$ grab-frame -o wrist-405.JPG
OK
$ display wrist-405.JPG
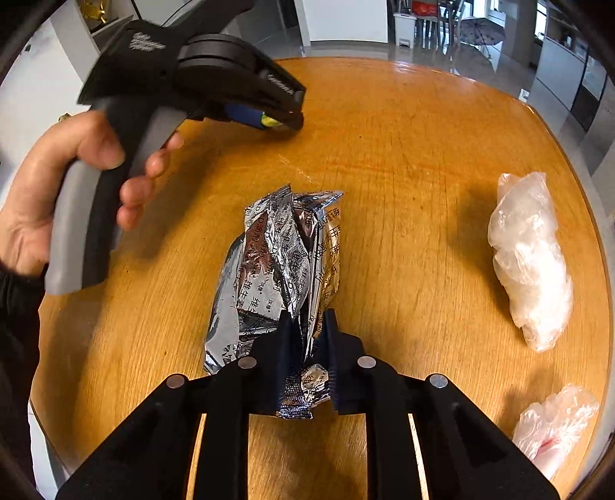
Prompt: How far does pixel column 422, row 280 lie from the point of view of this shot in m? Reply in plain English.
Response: 0.118 metres from the camera.

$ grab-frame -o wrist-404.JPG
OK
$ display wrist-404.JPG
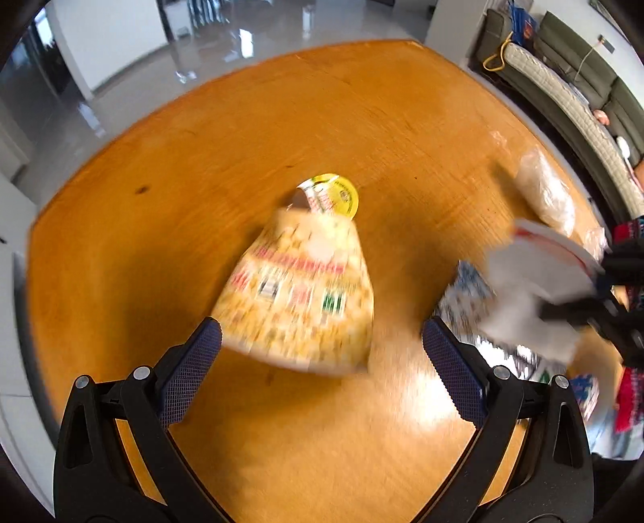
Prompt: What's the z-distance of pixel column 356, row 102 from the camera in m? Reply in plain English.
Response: About 0.228 metres.

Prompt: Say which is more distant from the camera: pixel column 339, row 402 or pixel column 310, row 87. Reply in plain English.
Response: I think pixel column 310, row 87.

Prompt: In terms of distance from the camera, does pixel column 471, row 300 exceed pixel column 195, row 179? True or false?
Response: false

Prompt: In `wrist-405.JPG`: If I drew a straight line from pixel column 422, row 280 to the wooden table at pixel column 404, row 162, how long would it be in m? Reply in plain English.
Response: Close to 0.092 metres.

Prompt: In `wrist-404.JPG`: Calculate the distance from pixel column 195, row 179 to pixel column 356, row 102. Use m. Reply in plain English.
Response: 0.182 metres

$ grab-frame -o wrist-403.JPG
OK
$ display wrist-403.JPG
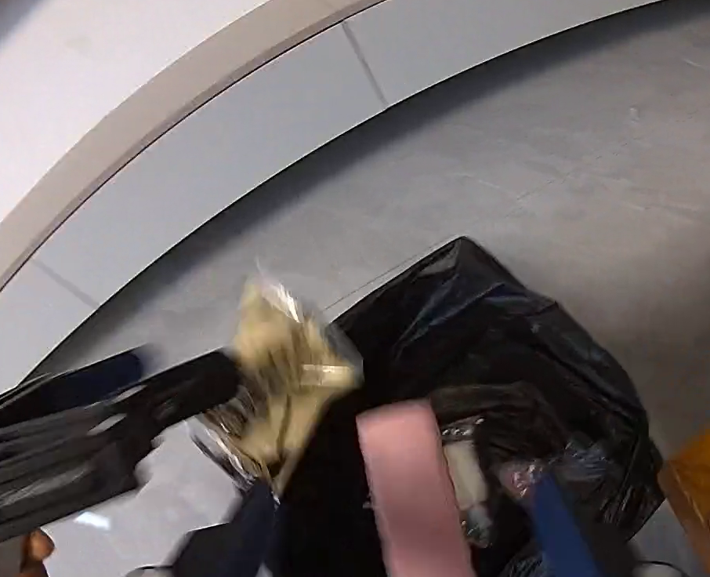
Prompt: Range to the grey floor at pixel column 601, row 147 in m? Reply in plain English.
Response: 0.760 metres, roughly.

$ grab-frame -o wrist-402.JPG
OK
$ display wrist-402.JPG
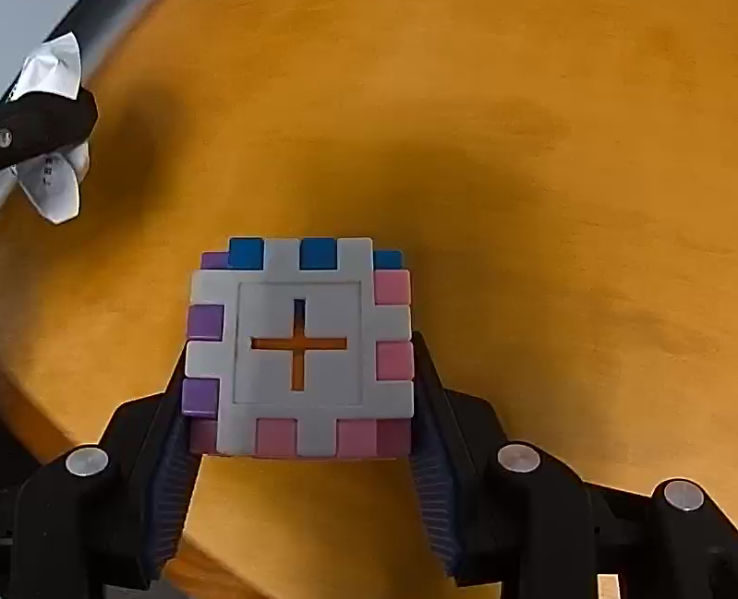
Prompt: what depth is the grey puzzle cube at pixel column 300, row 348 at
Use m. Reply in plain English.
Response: 0.098 metres.

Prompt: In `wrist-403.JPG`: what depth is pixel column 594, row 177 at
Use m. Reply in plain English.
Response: The camera is 0.733 metres from pixel column 594, row 177.

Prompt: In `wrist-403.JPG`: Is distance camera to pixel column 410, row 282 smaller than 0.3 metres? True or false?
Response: false

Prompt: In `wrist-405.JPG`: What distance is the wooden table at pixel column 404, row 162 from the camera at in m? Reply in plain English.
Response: The camera is 0.155 metres from the wooden table at pixel column 404, row 162.

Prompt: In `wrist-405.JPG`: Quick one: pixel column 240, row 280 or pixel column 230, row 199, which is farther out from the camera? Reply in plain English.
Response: Pixel column 230, row 199, it's more distant.

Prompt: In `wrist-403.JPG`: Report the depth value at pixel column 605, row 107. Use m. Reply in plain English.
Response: 0.810 metres from the camera.

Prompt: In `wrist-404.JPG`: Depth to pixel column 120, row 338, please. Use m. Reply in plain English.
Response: It's roughly 0.134 metres from the lens.

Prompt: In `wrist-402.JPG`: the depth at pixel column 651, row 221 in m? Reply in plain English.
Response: 0.159 metres.

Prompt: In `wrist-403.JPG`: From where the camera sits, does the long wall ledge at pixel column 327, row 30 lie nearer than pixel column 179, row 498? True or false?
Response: true

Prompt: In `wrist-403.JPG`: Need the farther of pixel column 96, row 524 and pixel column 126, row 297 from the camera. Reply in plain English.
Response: Pixel column 126, row 297 lies farther out.

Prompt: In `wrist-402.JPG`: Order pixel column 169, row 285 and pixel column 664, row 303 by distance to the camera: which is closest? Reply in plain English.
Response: Pixel column 664, row 303 sits closer.

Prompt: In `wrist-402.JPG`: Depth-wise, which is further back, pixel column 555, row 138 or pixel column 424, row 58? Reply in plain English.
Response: Pixel column 424, row 58 is further.

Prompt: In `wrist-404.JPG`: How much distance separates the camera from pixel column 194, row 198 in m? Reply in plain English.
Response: It's roughly 0.176 metres from the lens.

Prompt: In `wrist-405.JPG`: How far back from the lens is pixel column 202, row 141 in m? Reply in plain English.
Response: Close to 0.209 metres.

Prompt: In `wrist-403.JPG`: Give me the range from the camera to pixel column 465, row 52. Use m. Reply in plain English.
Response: Its depth is about 0.729 metres.

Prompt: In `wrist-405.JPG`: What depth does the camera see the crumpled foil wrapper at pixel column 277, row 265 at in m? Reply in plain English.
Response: Somewhere near 0.100 metres.

